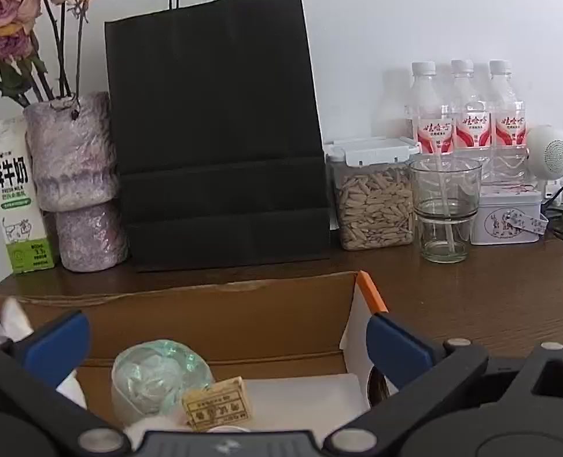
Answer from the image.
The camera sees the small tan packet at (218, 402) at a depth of 198 mm.
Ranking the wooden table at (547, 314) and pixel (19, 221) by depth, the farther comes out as pixel (19, 221).
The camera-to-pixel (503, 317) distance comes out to 349 mm.
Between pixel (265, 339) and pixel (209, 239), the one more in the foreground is pixel (265, 339).
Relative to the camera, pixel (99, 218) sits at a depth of 547 mm.
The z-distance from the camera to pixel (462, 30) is 542 mm.
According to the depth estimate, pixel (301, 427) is 208 mm from the camera.
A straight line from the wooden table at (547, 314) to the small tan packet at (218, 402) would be 306 mm long.
